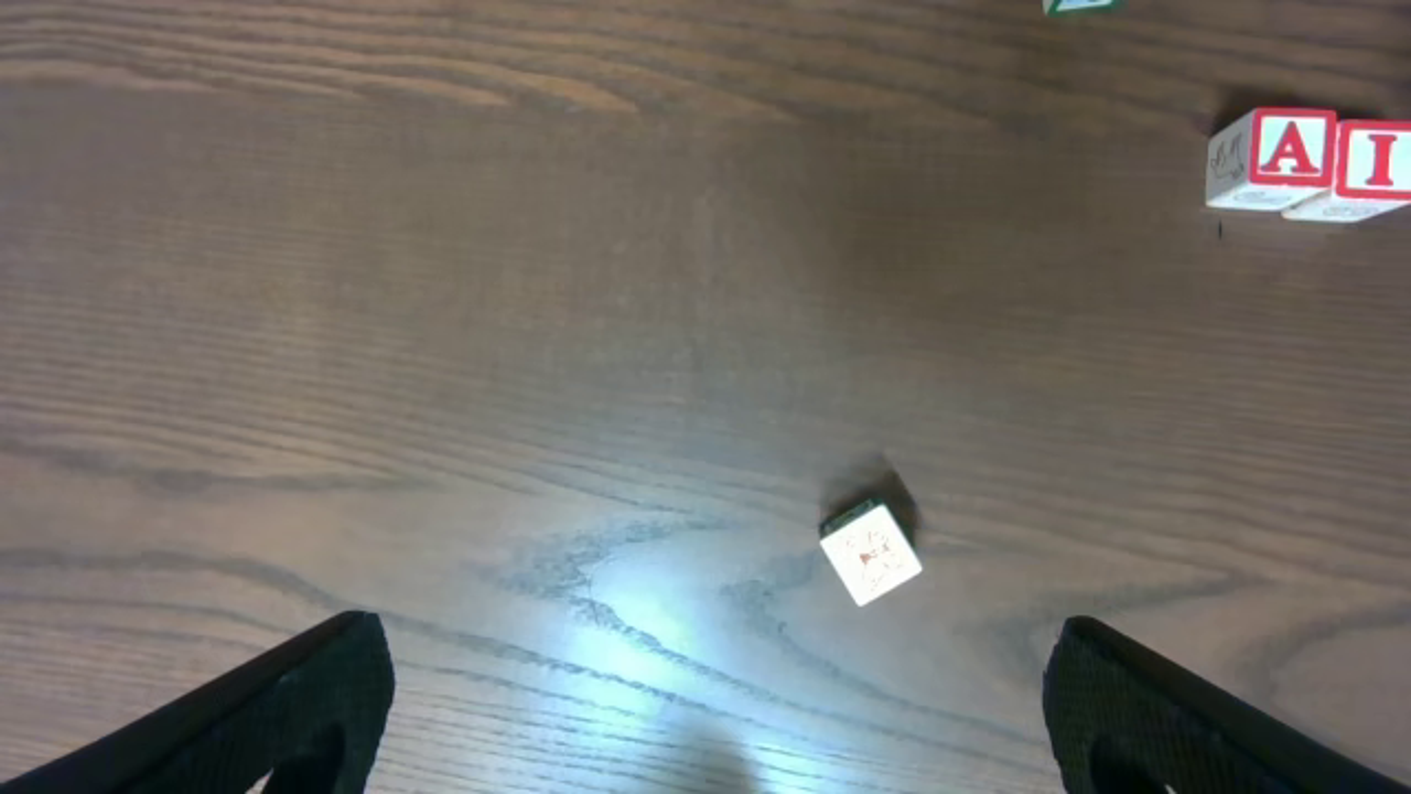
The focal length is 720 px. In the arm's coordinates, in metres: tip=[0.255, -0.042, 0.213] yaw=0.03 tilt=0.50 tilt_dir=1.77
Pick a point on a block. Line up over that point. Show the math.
Block: pixel (1271, 157)
Spot straight below the gripper: (756, 493)
Offset right in the picture ~ 0.196 m
Offset up in the picture ~ 0.133 m
Picture right, in the arm's axes = (cos(yaw), sin(yaw)) = (cos(0.03), sin(0.03)) = (1.000, 0.030)
Picture up, in the arm's axes = (-sin(yaw), cos(yaw)) = (-0.030, 1.000)
Move = offset right * picture right + offset up * picture up = 0.196 * (1.000, 0.030) + 0.133 * (-0.030, 1.000) = (0.192, 0.139) m
Goal = tip + move = (0.255, -0.042) + (0.192, 0.139) = (0.447, 0.097) m
Distance to move = sqrt(0.192**2 + 0.139**2) = 0.237 m
Lined up to begin with (within 0.02 m)? 0.237 >= 0.02, so no
